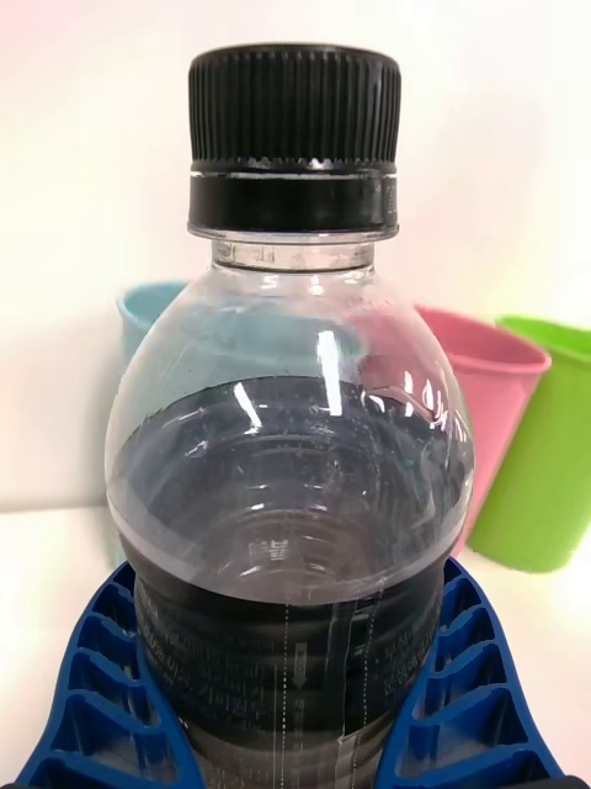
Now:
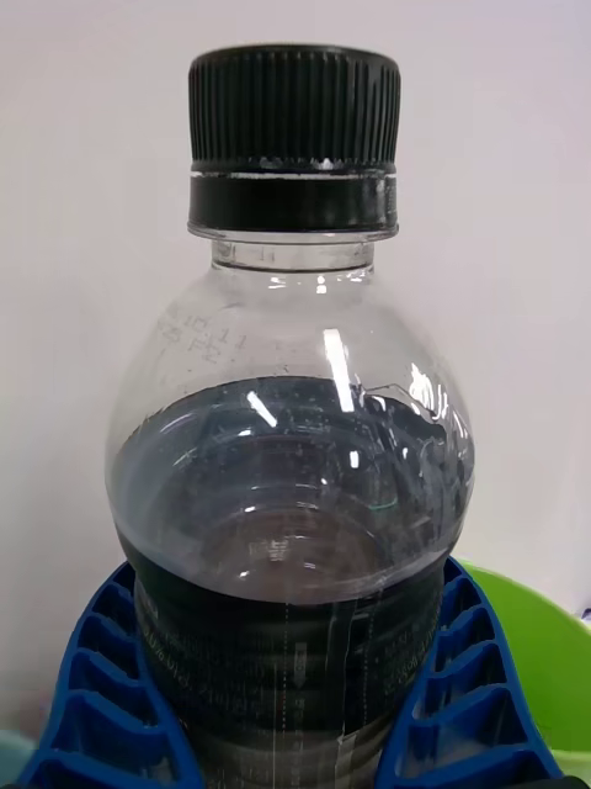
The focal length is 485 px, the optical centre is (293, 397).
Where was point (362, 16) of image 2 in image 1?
out of view
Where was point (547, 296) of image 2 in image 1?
out of view
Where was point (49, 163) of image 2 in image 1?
out of view
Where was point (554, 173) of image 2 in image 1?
out of view
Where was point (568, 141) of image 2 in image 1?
out of view
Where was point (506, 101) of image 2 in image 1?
out of view
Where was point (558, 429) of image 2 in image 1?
out of view
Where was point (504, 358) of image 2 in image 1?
out of view
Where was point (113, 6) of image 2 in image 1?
out of view
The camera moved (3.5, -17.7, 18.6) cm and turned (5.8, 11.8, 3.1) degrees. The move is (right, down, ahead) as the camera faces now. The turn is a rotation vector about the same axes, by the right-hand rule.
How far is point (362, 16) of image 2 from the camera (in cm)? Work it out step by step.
Match in image 1: out of view, so can't triangulate
Depth by eye ≈ 26.5 cm
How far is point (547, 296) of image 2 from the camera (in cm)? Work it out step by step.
Match in image 1: out of view, so can't triangulate
Depth by eye ≈ 37.9 cm
